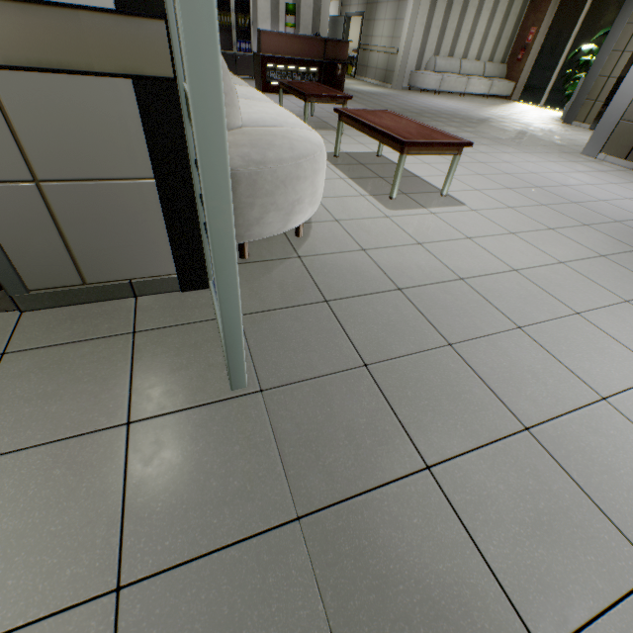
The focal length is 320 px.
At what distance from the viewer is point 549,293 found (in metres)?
2.13

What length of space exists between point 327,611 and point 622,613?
0.83 meters

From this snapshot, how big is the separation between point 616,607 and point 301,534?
0.92 meters

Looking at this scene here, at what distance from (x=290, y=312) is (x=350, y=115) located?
293 cm

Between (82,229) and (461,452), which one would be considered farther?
(82,229)

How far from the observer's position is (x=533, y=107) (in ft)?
39.0

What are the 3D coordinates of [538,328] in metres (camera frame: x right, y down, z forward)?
(1.28, 0.07, 1.83)

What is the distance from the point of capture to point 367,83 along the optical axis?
42.4 feet

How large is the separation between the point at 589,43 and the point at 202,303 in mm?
15875

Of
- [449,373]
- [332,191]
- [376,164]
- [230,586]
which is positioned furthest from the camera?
[376,164]

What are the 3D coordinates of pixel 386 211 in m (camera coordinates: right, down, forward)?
(0.65, -0.98, 2.94)

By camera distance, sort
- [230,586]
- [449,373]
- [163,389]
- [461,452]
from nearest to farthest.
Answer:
[230,586], [461,452], [163,389], [449,373]

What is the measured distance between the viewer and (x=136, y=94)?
1.18 m

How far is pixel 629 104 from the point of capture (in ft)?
16.8

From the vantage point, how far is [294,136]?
2.07 meters

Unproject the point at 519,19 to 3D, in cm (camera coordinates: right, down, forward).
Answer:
(776, -1135, 1209)

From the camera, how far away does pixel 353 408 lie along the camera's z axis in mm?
1311

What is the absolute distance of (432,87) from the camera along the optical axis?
11758mm

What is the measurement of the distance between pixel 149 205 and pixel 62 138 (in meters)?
0.36

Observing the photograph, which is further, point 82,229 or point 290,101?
point 290,101

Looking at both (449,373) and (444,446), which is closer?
(444,446)

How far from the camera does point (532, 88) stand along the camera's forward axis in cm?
1238

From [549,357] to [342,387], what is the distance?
1137 mm
